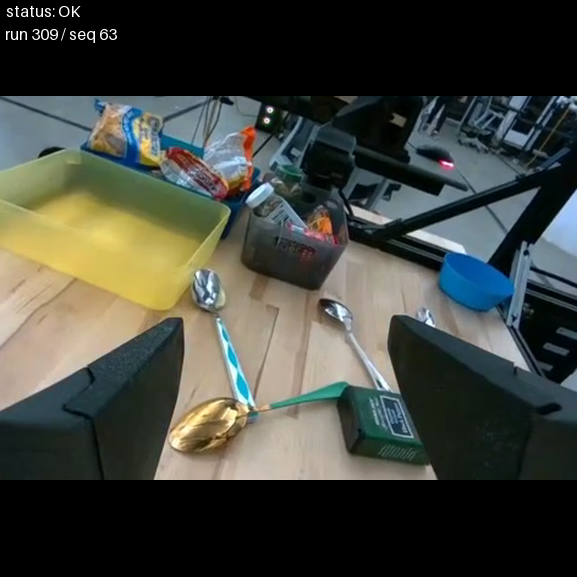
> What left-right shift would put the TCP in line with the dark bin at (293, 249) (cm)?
4.3 right
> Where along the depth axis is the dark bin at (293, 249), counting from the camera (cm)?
52.7
